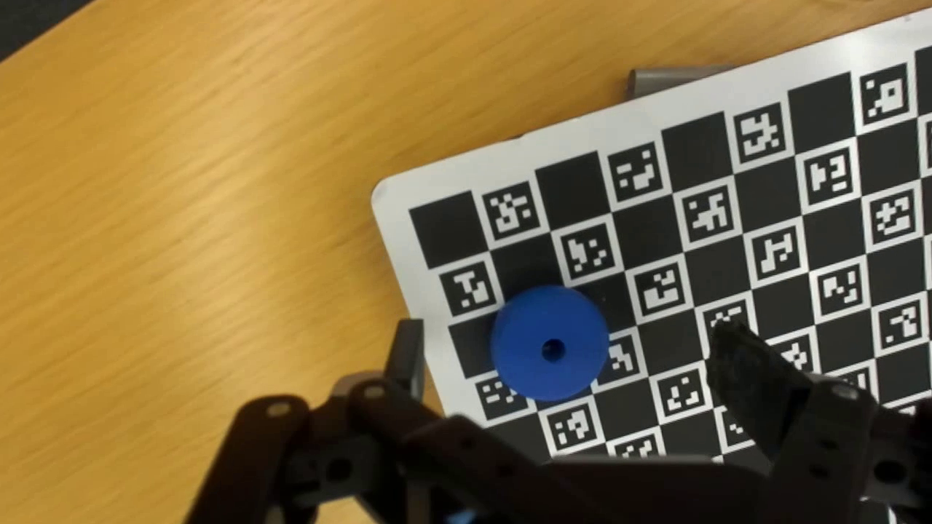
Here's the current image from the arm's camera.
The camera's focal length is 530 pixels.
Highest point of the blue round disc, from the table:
2.8 cm
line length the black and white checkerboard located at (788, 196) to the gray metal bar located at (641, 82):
5.9 cm
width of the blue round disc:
3.7 cm
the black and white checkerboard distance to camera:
17.0 cm
